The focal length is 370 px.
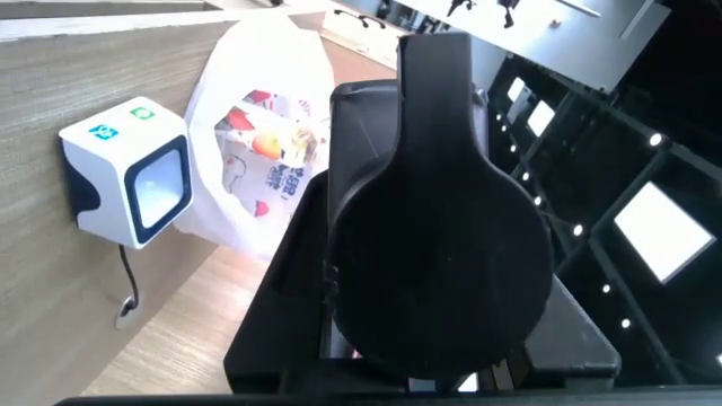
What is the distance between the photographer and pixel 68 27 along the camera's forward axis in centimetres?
26.1

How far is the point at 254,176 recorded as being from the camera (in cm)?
63.3

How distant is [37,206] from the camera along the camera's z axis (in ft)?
0.988

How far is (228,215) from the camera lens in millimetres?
506

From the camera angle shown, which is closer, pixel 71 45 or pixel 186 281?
pixel 71 45

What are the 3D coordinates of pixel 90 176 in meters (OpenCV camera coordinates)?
(-0.227, -0.021, 0.310)

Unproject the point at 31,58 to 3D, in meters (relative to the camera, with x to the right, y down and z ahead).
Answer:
(-0.216, -0.095, 0.241)

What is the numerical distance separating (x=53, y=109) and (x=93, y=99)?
0.119ft

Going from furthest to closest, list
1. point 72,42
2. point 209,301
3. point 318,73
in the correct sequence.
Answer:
point 209,301, point 318,73, point 72,42

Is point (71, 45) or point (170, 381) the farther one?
point (170, 381)

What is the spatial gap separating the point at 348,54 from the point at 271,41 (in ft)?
1.581

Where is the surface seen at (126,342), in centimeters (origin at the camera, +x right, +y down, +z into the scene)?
(-35.5, 21.5, 55.9)

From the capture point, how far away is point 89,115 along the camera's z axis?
1.017 feet

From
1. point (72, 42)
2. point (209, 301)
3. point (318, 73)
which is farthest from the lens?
point (209, 301)

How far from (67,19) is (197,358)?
0.494 meters

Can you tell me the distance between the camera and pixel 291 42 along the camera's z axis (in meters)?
0.446

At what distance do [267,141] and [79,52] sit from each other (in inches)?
10.08

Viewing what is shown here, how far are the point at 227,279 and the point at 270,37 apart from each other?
0.476 metres

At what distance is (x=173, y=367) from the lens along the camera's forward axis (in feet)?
1.813

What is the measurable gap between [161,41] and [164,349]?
45.4cm

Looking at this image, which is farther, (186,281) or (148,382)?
(186,281)

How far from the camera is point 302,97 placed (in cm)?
54.7

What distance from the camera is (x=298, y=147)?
0.518 meters
